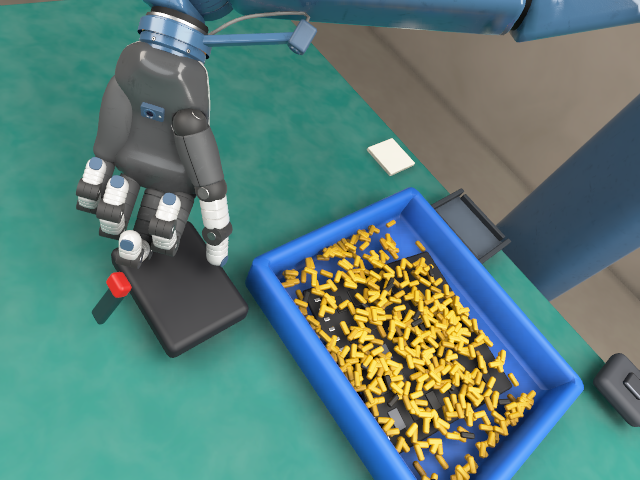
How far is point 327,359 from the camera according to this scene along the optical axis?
497mm

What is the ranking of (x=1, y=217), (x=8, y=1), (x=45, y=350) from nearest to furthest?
(x=45, y=350) → (x=1, y=217) → (x=8, y=1)

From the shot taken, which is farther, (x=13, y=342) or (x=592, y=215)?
(x=592, y=215)

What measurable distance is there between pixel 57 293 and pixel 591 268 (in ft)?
3.326

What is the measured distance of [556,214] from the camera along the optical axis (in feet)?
3.460

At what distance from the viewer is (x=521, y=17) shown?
39.0cm

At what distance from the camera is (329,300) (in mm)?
571

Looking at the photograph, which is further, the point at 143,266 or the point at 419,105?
the point at 419,105

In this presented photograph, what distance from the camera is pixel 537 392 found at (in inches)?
24.48

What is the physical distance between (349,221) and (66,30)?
549 mm

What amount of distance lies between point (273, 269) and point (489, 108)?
1881 millimetres

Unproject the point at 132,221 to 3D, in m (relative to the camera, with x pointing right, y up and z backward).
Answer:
(-0.238, 0.023, -0.579)

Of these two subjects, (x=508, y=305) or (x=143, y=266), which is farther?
(x=508, y=305)

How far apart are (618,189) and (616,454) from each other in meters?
0.518

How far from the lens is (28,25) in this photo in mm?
703

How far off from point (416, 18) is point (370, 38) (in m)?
2.170

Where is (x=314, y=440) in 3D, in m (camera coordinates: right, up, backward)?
(-0.006, -0.222, -0.505)

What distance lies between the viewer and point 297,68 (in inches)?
33.84

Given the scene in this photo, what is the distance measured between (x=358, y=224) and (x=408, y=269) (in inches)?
4.02

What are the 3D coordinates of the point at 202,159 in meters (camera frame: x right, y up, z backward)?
(-0.113, 0.077, -0.438)

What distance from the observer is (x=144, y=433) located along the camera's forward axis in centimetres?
45.7

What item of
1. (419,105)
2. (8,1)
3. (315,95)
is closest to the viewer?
(315,95)

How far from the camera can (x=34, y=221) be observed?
53.9cm
